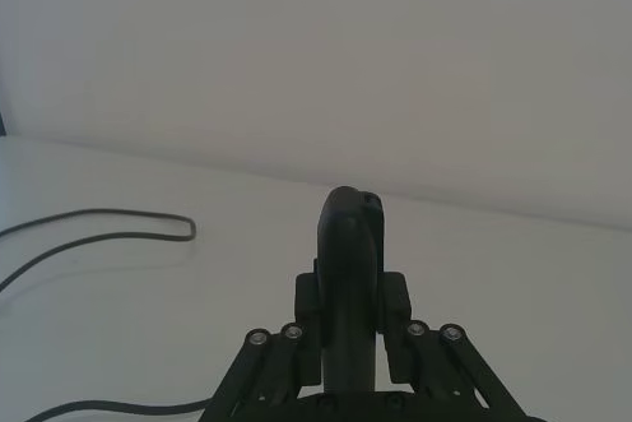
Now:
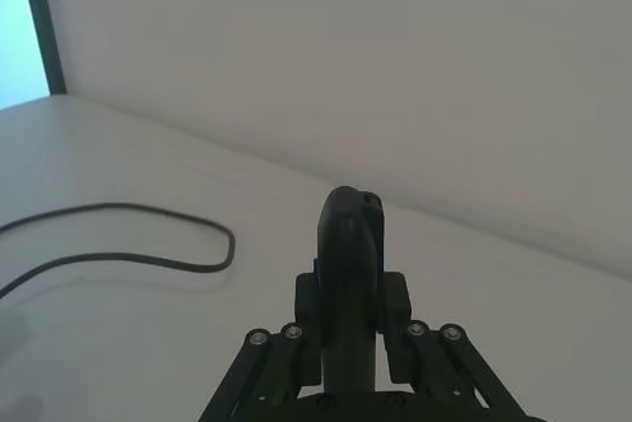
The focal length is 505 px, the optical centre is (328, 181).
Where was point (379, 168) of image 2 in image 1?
[300, 163]
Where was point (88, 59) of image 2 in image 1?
[29, 106]
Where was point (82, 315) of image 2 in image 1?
[81, 290]
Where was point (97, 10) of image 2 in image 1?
[37, 61]
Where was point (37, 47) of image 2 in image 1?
out of view
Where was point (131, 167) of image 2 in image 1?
[90, 189]
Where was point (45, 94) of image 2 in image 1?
out of view
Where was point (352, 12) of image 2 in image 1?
[265, 42]
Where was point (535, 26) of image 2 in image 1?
[398, 39]
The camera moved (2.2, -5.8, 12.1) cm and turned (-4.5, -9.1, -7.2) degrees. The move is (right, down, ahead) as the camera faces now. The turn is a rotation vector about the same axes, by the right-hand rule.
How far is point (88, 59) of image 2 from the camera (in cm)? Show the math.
Match in image 1: (29, 106)
Lens distortion: small
With the camera's turn undone = (29, 106) rotated by (4.5, 9.1, 7.2) degrees = (138, 42)
Disparity in x = 138 − 88 = 50 px
Pixels from centre = 138 − 328 = -190 px
Depth = (focal length × move right − pixels from centre × move ahead) / disparity = (505 × 2.2 − (-190) × 12.1) / 50 = (1111 − (-2299)) / 50 = 3410 / 50 = 68.2 cm
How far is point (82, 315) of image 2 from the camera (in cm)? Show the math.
Match in image 1: (81, 290)
Lens distortion: small
With the camera's turn undone = (81, 290) rotated by (4.5, 9.1, 7.2) degrees = (168, 219)
Disparity in y = 219 − 315 = -96 px
Pixels from centre = 219 − 181 = 38 px
Depth = (focal length × move down − pixels from centre × move ahead) / disparity = (505 × (-5.8) − 38 × 12.1) / (-96) = (-2929 − 459.8) / (-96) = -3388.8 / (-96) = 35.3 cm
